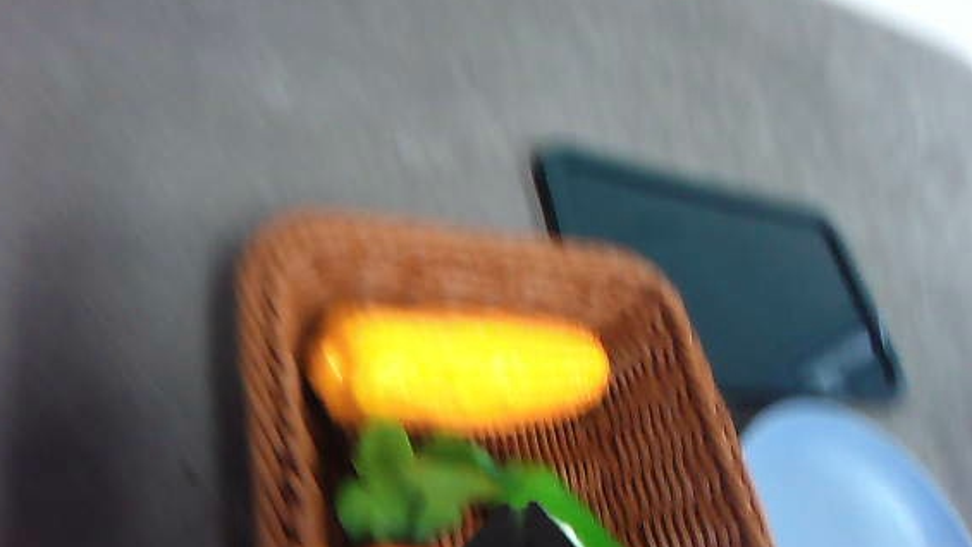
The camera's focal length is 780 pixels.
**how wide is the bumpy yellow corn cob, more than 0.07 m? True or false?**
False

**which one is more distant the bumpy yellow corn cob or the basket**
The basket

